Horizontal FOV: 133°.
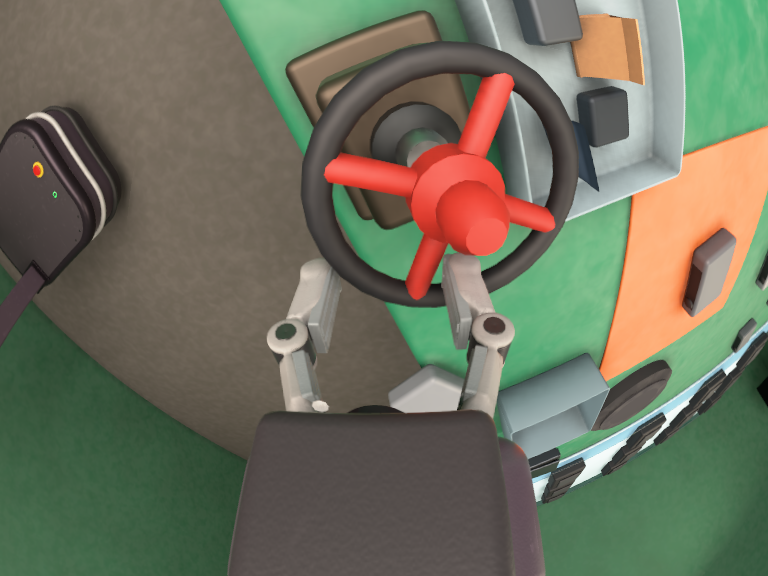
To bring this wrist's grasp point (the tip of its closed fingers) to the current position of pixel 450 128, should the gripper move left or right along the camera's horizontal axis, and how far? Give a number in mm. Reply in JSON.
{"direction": "right", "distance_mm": 28}

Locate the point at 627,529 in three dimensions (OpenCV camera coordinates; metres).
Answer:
(1.502, 1.489, 1.254)

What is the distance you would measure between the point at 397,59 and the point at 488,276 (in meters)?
0.09

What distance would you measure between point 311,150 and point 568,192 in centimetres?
9.0

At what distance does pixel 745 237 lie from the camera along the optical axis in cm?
34.6

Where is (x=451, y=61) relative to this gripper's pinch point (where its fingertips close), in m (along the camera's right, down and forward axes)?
(0.016, -0.060, -0.047)

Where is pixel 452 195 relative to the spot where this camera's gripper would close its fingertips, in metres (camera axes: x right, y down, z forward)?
(0.017, -0.025, -0.032)

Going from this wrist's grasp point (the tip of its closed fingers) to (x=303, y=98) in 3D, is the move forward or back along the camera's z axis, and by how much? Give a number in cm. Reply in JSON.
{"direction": "forward", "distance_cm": 5.7}

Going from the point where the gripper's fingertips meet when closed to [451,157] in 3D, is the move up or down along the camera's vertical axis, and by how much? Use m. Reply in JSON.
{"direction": "up", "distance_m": 0.038}

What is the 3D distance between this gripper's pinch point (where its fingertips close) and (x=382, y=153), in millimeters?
63

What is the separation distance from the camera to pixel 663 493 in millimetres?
1279

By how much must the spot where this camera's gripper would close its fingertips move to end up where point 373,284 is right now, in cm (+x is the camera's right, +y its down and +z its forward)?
(-0.6, -0.1, 0.0)

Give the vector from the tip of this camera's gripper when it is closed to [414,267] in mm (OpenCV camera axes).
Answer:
(9, -7, 1)

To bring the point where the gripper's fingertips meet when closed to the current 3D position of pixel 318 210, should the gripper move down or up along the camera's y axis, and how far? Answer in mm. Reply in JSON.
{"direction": "up", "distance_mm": 23}

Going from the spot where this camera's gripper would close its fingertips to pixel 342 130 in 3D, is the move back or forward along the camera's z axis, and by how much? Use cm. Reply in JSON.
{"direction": "back", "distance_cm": 3.7}

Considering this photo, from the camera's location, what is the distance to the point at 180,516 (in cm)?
145.5

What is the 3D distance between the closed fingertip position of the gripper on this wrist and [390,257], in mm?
168

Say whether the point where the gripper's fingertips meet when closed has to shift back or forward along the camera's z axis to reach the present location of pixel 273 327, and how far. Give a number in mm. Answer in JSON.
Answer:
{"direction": "back", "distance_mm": 23}

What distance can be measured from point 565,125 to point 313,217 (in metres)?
0.09

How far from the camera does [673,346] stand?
1.785 feet
